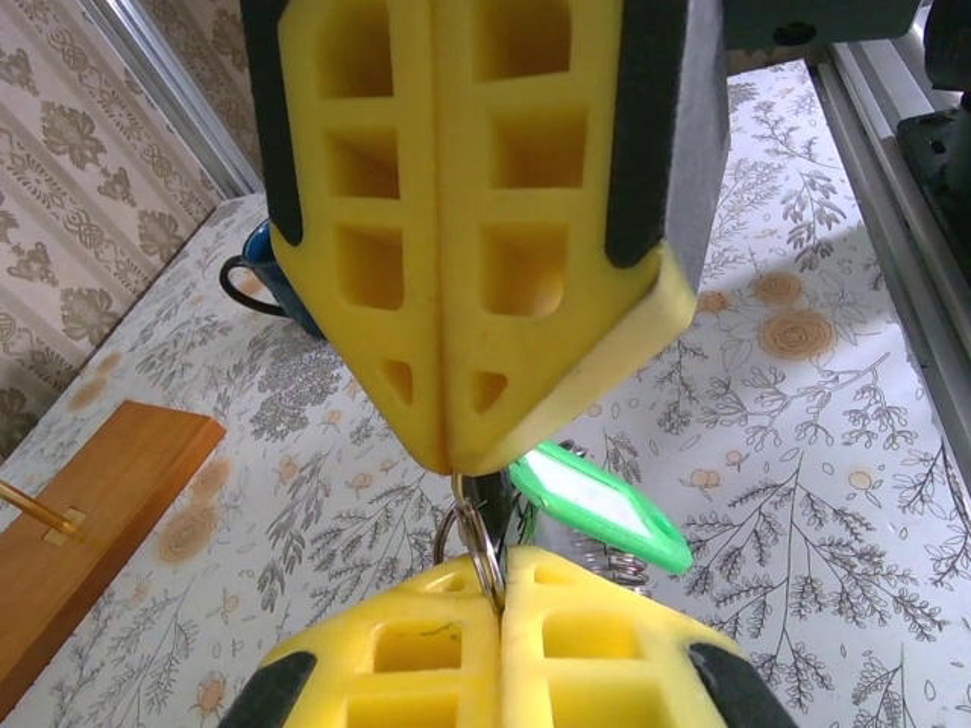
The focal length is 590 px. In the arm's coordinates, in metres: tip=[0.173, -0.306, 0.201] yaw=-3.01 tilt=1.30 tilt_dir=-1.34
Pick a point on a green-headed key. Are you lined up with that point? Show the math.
Green-headed key: pixel (600, 510)
Going straight down, the gripper lands at: (502, 581)
Error right in the picture ≈ 0.017 m
Error up in the picture ≈ 0.013 m
Picture right, in the arm's axes = (cos(yaw), sin(yaw)) = (cos(-3.01), sin(-3.01)) = (-0.991, -0.131)
Picture up, in the arm's axes = (-sin(yaw), cos(yaw)) = (0.131, -0.991)
Move = error right * picture right + error up * picture up = 0.017 * (-0.991, -0.131) + 0.013 * (0.131, -0.991) = (-0.015, -0.015) m
Target = tip + move = (0.173, -0.306) + (-0.015, -0.015) = (0.158, -0.321) m
Length of the move = sqrt((-0.015)^2 + (-0.015)^2) = 0.021 m
Lined up (within 0.02 m)? 0.021 >= 0.02, so no
